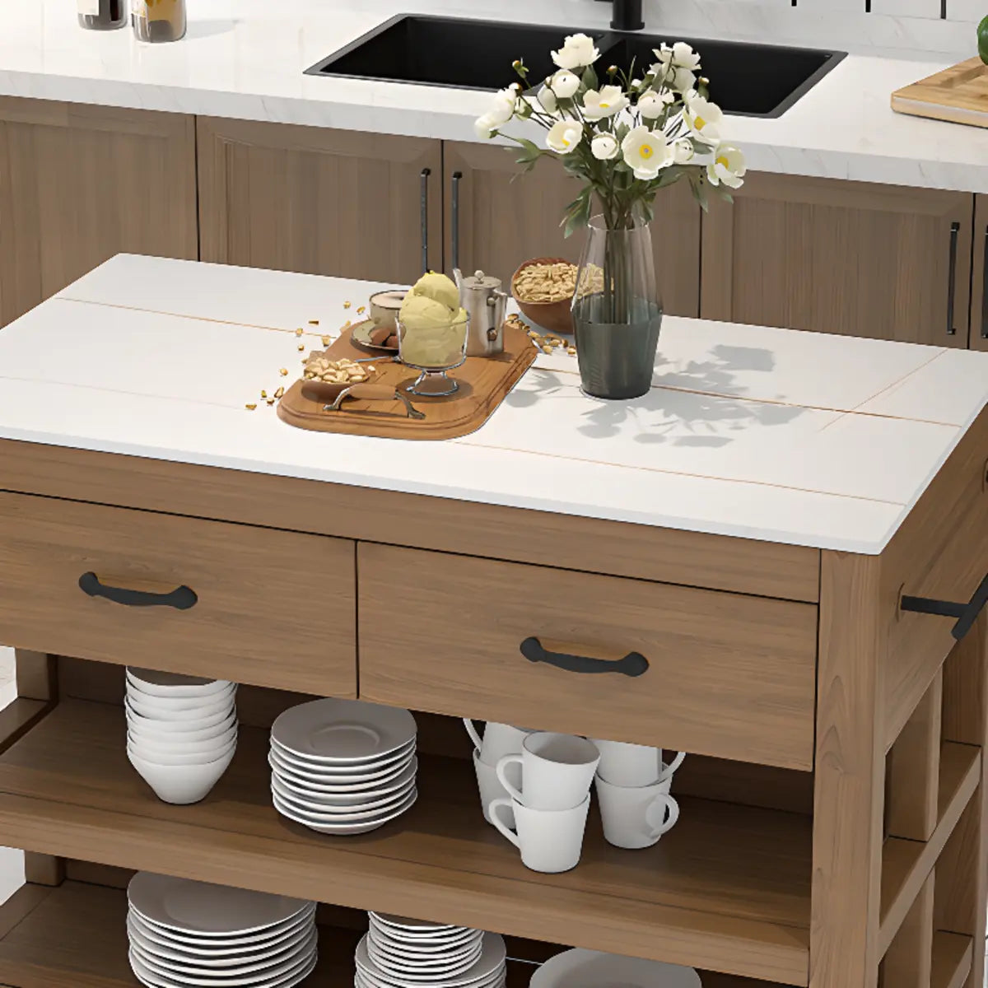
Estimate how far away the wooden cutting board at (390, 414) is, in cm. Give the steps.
Edges: (293, 383), (516, 383)
True size ≈ 28.1 cm
Size in pixels = 516 - 293 = 223 px
Focal length ≈ 3060 px
Depth = focal length · true size / size in pixels = 3060 · 28.1 / 223 = 385.6 cm
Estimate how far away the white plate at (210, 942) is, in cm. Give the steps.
Edges: (127, 939), (305, 941)
True size ≈ 25.0 cm
Size in pixels = √((305 - 127)² + (941 - 939)²) = 178 px
Depth = focal length · true size / size in pixels = 3060 · 25.0 / 178 = 429.8 cm
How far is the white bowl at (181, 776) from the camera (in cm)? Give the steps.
Edges: (127, 754), (234, 754)
True size ≈ 14.4 cm
Size in pixels = 234 - 127 = 107 px
Depth = focal length · true size / size in pixels = 3060 · 14.4 / 107 = 411.8 cm
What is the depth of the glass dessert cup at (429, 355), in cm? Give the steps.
Edges: (433, 325), (433, 398)
True size ≈ 9.4 cm
Size in pixels = 398 - 325 = 73 px
Depth = focal length · true size / size in pixels = 3060 · 9.4 / 73 = 394.0 cm
